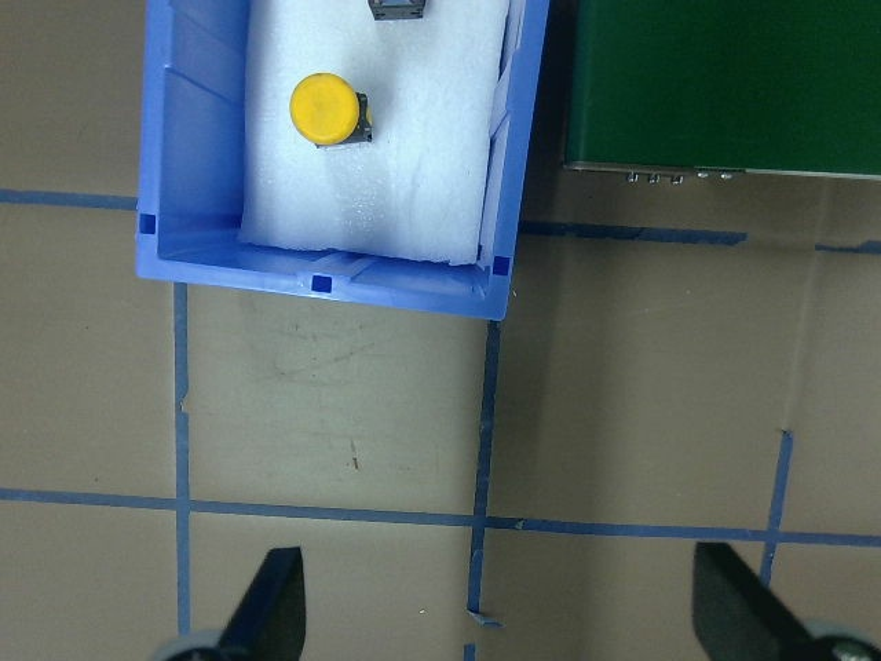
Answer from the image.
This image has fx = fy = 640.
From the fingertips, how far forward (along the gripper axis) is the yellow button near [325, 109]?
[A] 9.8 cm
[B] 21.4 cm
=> B
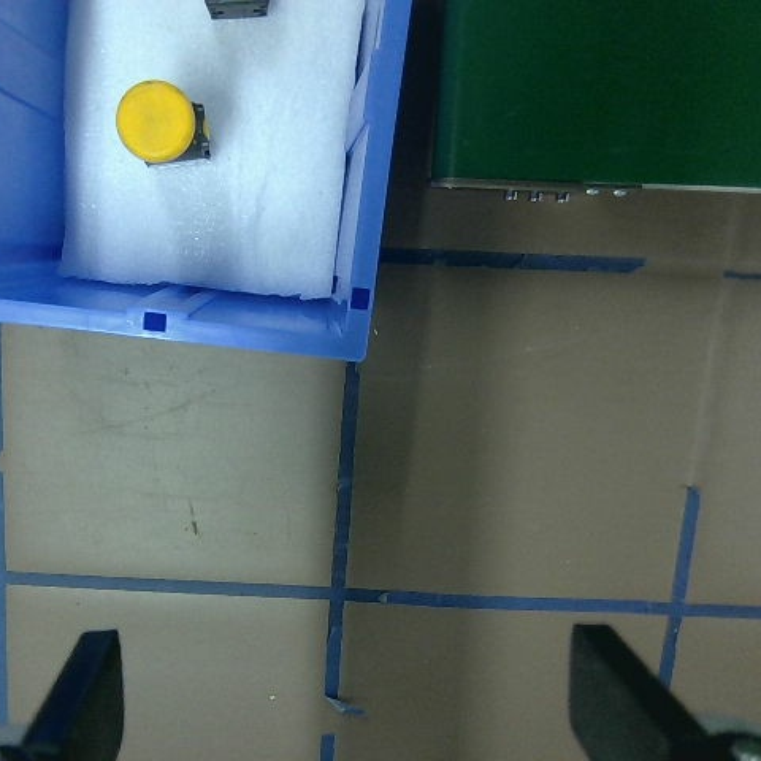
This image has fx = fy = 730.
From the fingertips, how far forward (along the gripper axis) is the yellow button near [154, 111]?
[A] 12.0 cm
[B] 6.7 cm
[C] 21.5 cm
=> C
